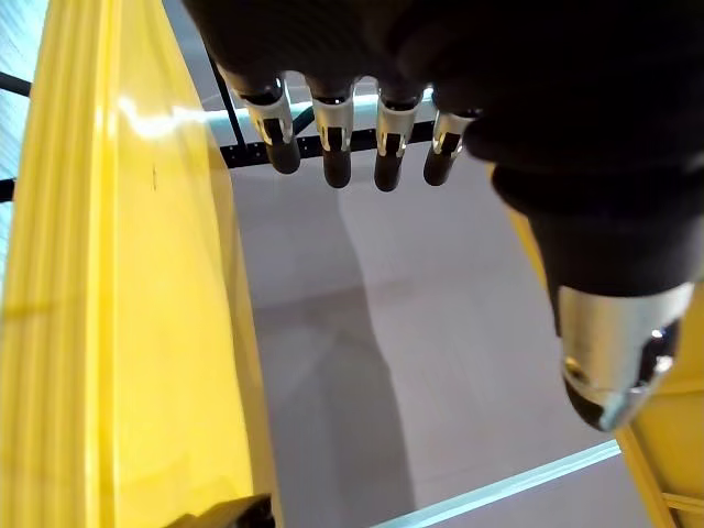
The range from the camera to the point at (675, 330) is 2.7 inches.
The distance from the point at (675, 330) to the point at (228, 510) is 11.5 inches.
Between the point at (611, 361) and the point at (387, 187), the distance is 5.9 inches.
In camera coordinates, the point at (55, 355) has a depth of 6.6 inches.
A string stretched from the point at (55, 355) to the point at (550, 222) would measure 8.5 inches.
